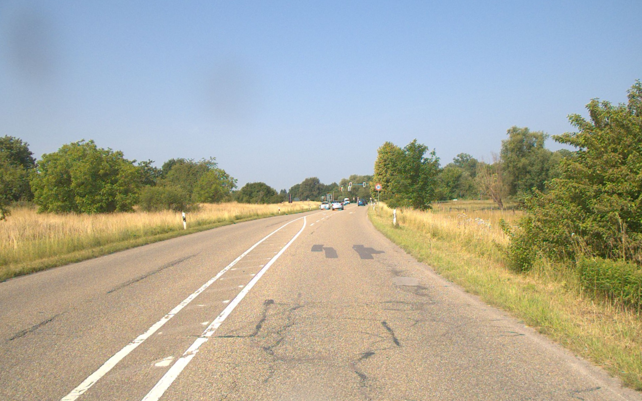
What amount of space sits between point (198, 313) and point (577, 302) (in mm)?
5868

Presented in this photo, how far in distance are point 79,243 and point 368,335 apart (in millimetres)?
15876

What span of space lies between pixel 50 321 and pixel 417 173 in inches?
1697

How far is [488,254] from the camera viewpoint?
1589 cm

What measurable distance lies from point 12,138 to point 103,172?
1288 inches

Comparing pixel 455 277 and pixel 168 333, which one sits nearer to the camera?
pixel 168 333

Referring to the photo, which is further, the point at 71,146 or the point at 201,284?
the point at 71,146

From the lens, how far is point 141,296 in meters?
9.06

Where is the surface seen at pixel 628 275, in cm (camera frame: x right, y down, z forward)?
(460, 107, 843)

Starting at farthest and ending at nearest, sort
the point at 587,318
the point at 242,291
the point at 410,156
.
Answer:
the point at 410,156 → the point at 242,291 → the point at 587,318

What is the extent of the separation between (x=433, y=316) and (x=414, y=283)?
312 cm

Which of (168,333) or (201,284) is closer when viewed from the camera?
(168,333)

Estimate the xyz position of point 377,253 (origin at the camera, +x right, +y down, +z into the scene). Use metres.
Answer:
(1.67, 1.51, 16.80)

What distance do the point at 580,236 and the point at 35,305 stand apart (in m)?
9.24

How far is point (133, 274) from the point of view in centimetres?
1161

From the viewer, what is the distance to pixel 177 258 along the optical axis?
15.1m

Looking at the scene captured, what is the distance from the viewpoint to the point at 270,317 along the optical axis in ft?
24.6

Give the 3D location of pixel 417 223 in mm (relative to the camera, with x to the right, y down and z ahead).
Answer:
(5269, 1185, 30762)

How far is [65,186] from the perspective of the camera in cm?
5476

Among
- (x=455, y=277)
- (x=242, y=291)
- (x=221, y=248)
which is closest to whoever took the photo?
(x=242, y=291)

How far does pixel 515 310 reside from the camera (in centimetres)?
789

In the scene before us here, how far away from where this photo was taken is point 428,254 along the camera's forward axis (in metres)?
15.2

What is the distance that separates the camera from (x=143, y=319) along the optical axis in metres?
7.26
